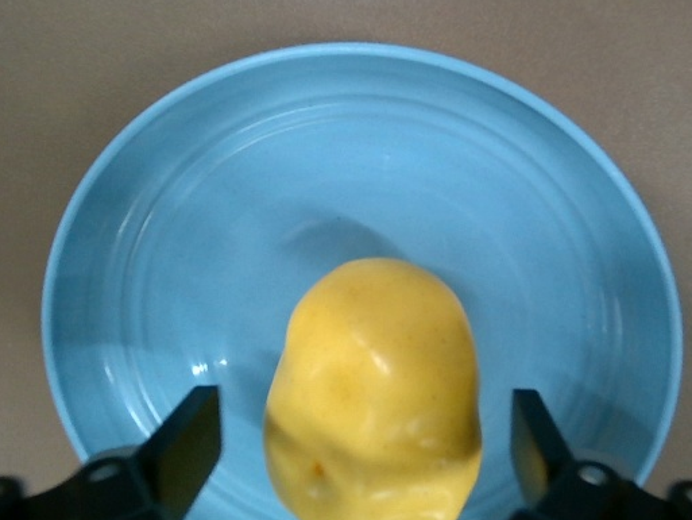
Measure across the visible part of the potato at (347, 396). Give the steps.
Actual size ~ 5.8 cm
Opposite edges: (269, 396), (478, 396)
Apparent size = 478 - 269 = 209 px
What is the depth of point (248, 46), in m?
0.16
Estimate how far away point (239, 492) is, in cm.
18.8
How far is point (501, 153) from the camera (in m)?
0.16
